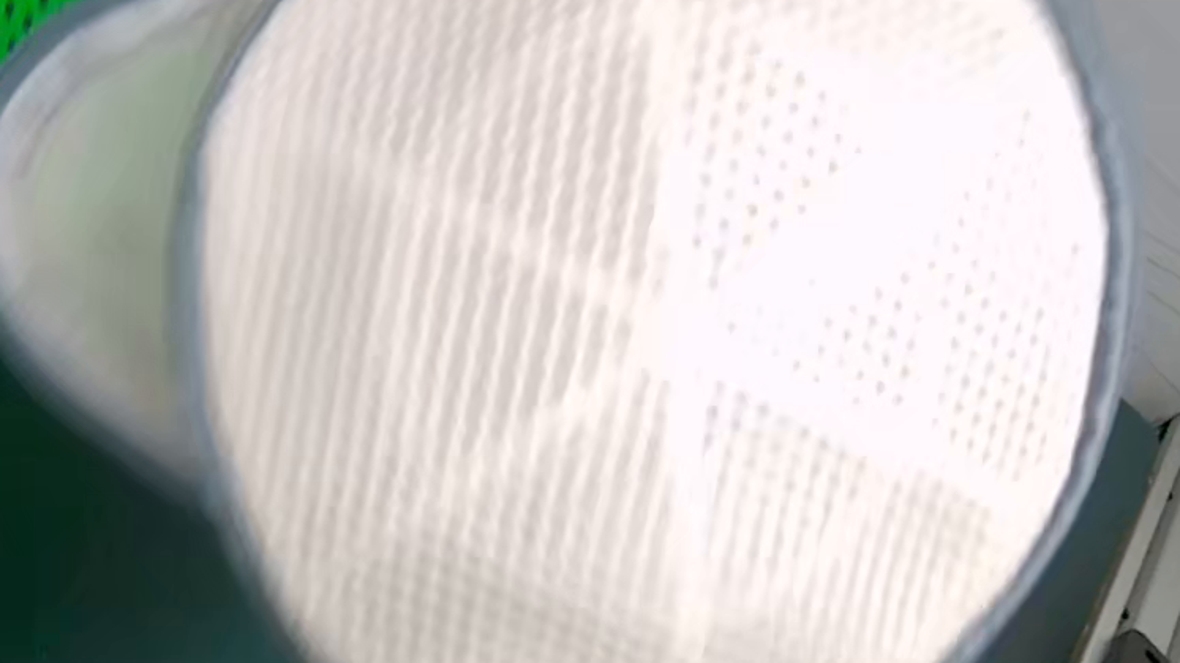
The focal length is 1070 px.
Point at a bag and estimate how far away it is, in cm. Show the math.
Position in the image: (651, 284)
Endpoints: (196, 499), (1100, 94)
Apparent span = √((1100 − 196)² + (499 − 94)²) = 991 px
Actual span ≈ 13.7 cm
Depth = focal length × actual span ÷ apparent span = 1070 × 13.7 ÷ 991 = 14.8 cm
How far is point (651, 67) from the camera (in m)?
0.143
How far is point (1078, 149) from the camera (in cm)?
14.8
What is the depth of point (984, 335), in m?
0.150
